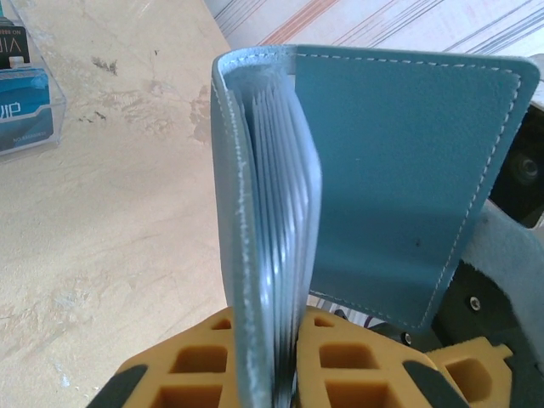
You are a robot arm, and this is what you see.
the surface at (479, 17) further from lens than the tabletop seen at (103, 255)
(Y/N) -> Y
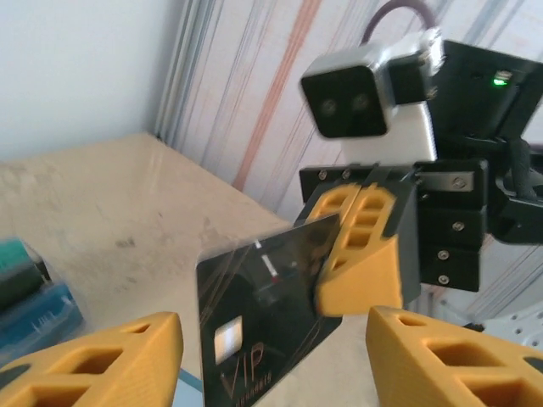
the black card seen at (259, 322) further from lens than the surface at (456, 201)
(Y/N) -> N
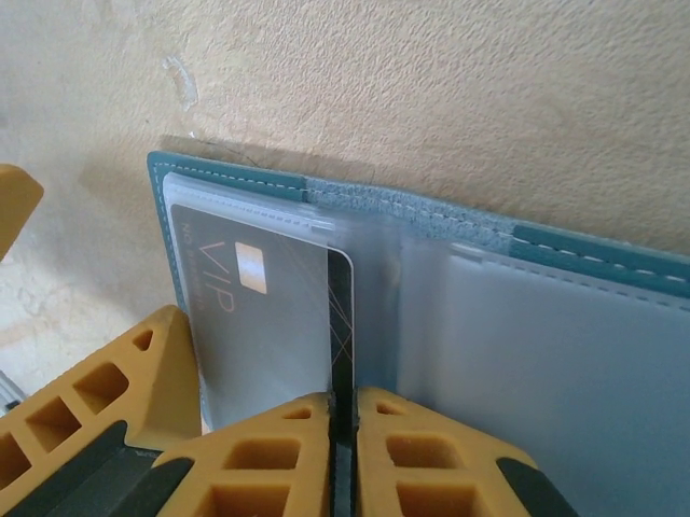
the surface at (17, 318) further from lens than the black credit card seen at (343, 324)
(Y/N) -> Y
